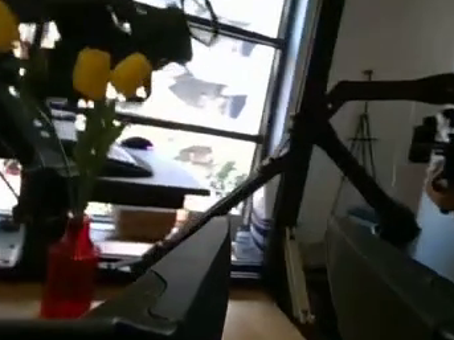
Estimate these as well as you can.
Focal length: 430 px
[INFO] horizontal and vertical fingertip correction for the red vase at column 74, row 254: 198 millimeters left, then 224 millimeters down
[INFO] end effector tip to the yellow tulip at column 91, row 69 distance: 377 millimeters
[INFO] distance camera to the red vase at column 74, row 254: 497 millimeters
